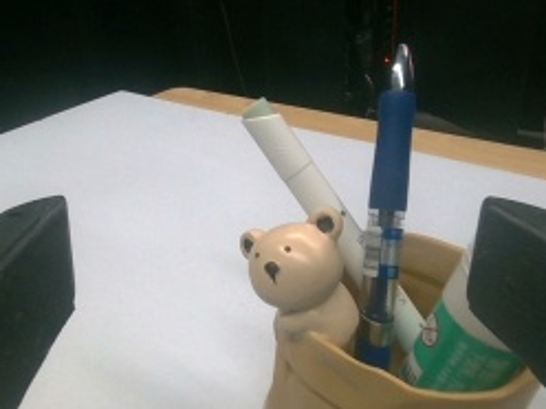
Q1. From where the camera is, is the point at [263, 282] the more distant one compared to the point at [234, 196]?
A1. No

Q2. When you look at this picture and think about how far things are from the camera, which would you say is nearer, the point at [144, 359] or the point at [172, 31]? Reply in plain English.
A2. Should be the point at [144, 359].

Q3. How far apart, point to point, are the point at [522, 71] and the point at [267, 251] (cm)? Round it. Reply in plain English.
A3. They're about 172 centimetres apart.

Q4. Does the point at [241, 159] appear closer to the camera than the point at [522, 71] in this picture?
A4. Yes

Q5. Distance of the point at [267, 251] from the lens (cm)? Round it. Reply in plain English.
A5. The point at [267, 251] sits about 14 centimetres away.

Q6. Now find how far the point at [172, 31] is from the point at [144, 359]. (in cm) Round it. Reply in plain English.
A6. Around 133 centimetres.

